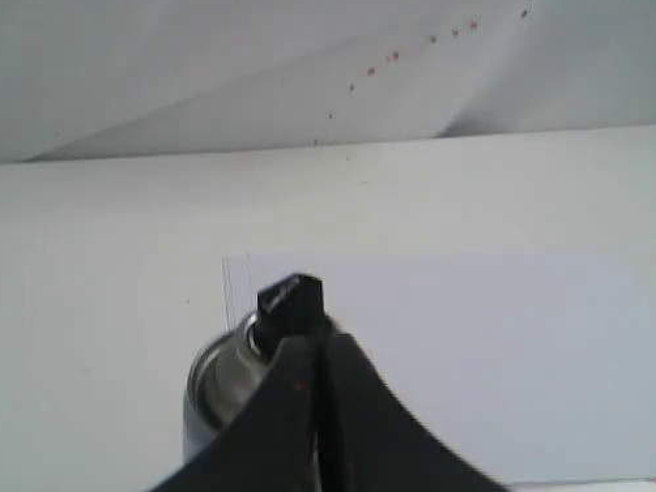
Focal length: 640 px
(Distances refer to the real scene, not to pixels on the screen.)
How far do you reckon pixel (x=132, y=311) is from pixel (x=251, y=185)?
19.7 cm
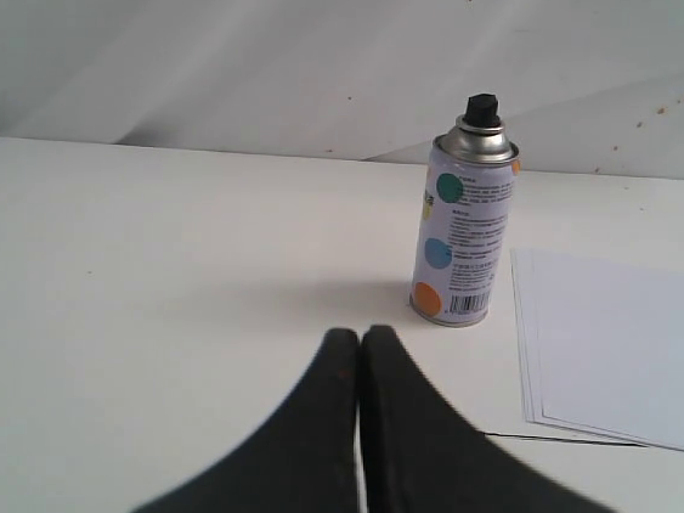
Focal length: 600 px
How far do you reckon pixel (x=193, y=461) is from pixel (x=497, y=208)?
23.8 cm
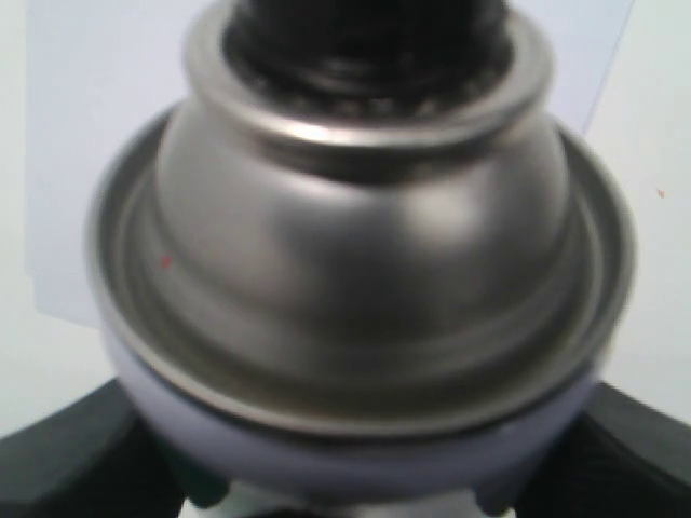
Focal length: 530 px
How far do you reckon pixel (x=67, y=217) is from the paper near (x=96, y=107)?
5.2 cm
